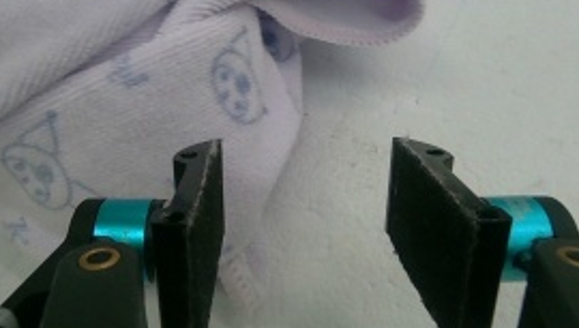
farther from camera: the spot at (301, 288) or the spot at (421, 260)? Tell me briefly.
The spot at (301, 288), I'd say.
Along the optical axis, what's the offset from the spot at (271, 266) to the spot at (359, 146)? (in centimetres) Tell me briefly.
By about 2.5 centimetres.
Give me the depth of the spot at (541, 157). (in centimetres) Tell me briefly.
Roughly 17.2 centimetres from the viewpoint.
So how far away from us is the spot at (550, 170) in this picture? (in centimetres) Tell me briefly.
Somewhere near 16.9 centimetres.
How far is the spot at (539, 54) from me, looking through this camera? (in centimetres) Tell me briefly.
It's 20.0 centimetres away.
